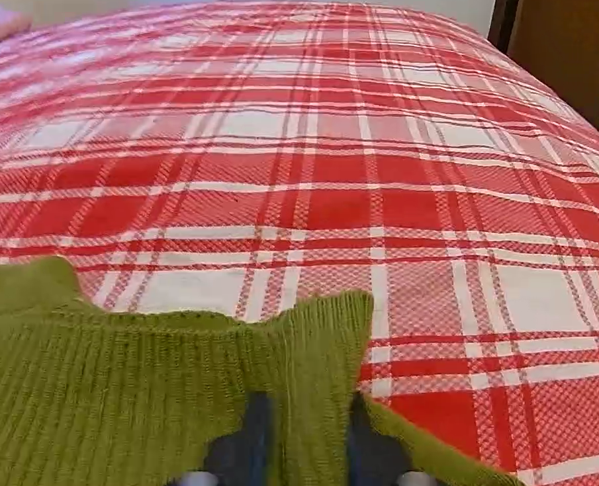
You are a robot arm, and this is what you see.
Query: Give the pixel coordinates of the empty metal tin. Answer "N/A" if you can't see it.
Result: N/A
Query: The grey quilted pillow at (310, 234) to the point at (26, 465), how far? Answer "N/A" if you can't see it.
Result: N/A
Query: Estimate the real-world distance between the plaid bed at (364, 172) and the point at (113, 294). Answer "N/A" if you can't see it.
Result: Around 6.0 inches
